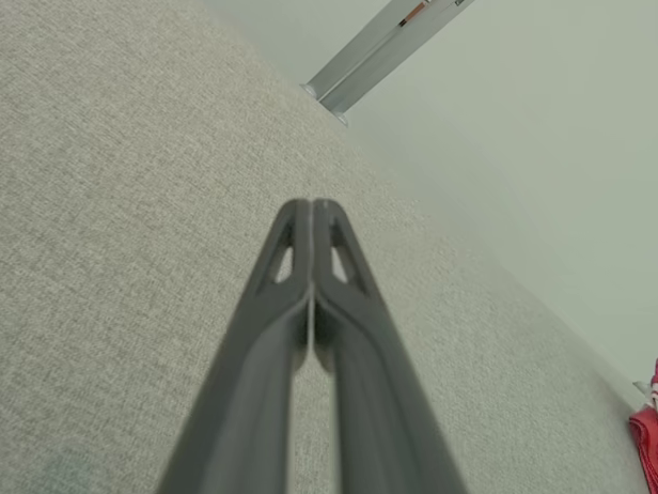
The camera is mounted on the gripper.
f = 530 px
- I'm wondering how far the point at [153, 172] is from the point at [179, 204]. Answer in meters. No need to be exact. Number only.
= 0.02
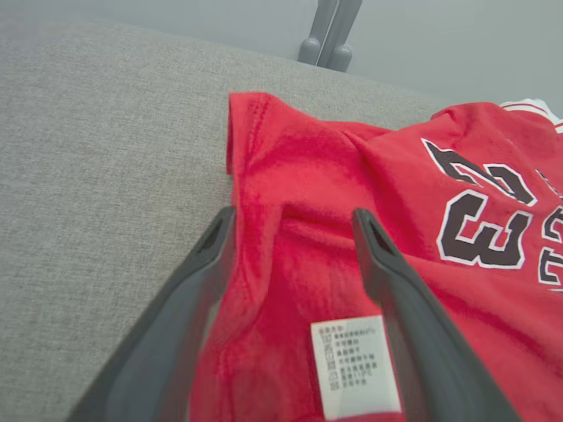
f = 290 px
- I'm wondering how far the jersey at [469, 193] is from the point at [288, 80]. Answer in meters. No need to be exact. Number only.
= 0.17
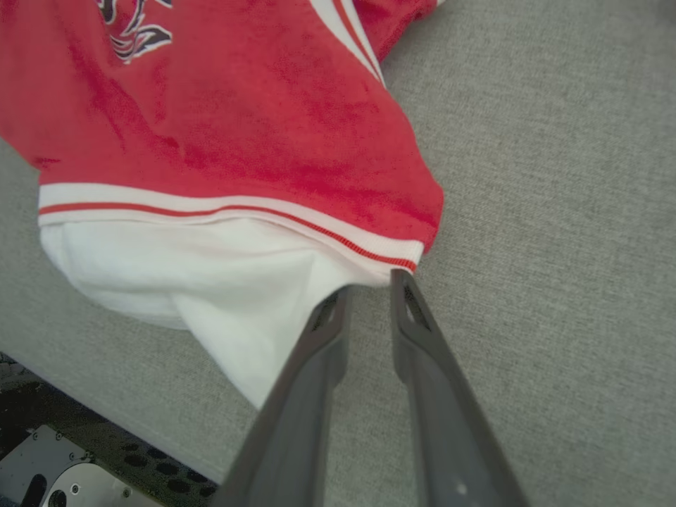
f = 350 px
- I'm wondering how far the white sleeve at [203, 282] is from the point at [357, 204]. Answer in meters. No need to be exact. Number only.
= 0.06
